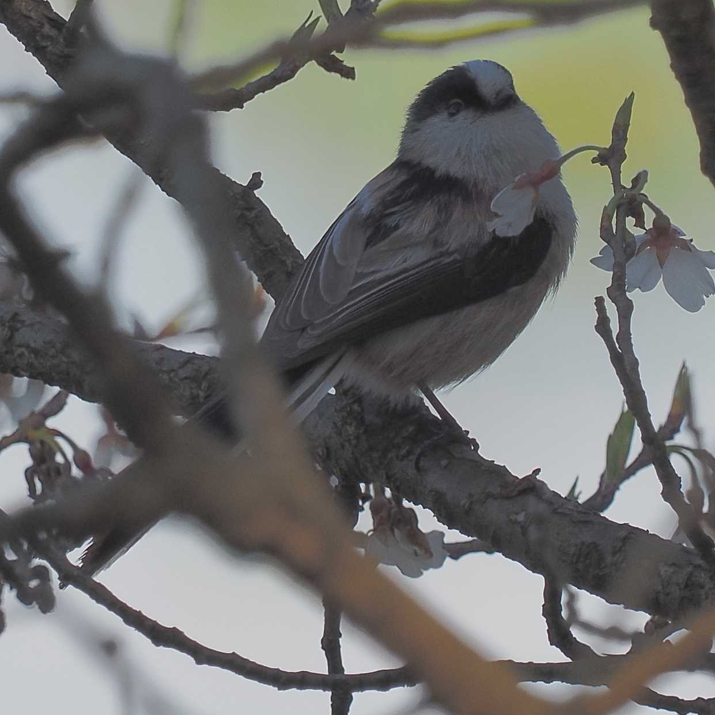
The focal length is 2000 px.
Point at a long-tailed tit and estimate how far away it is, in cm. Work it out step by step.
Location: (420, 259)
Endpoints: (101, 567), (541, 120)
Size in pixels = √((541 − 101)² + (567 − 120)²) = 627 px
Real size ≈ 12.5 cm
Distance from the camera = focal length × real size ÷ size in pixels = 2000 × 12.5 ÷ 627 = 39.9 cm
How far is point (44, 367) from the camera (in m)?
0.359
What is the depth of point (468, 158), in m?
0.422
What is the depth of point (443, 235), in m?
0.398
